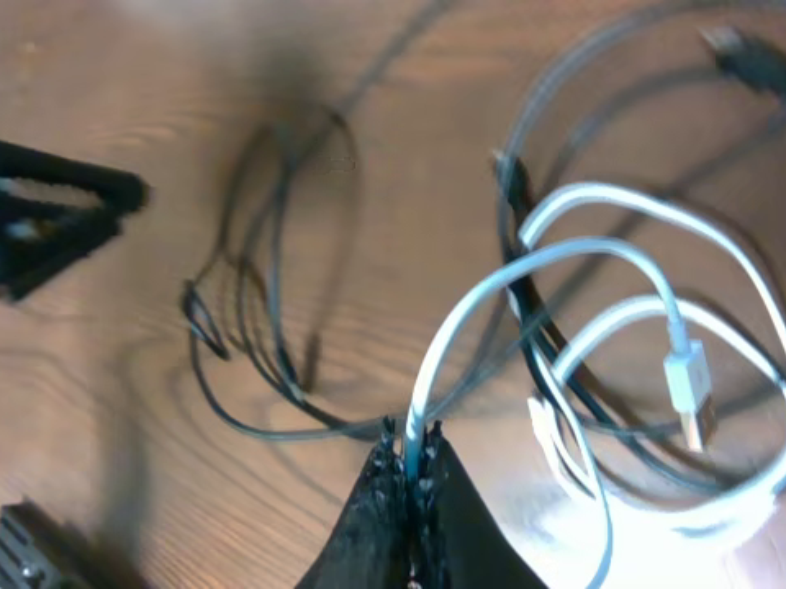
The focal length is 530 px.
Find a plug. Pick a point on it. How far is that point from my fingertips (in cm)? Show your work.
Where the fingertips would meet: pixel (395, 487), depth ≈ 9.5 cm
Plug: pixel (686, 368), depth ≈ 20.7 cm
Ahead = object depth - fingertip depth = 20.7 - 9.5 = 11.2 cm
Right of the fingertips ≈ 11.4 cm
Down from the fingertips ≈ -0.5 cm
Total distance = √(ahead² + right² + down²) = √(11.2² + 11.4² + (-0.5)²) = 16.0 cm
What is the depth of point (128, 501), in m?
0.435
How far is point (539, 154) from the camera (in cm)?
26.6
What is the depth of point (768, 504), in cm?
18.8
